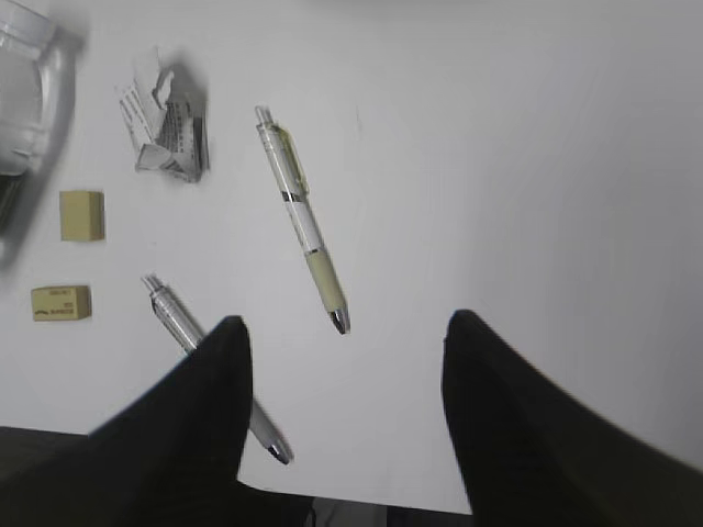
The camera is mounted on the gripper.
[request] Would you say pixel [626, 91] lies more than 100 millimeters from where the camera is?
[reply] Yes
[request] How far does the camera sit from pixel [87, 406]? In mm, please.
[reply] 363 millimeters
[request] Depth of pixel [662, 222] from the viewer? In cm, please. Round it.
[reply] 30 centimeters
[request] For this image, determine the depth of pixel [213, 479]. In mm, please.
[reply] 94 millimeters
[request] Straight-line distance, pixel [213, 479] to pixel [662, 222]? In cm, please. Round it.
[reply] 29 centimeters
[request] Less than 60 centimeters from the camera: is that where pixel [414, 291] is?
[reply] Yes
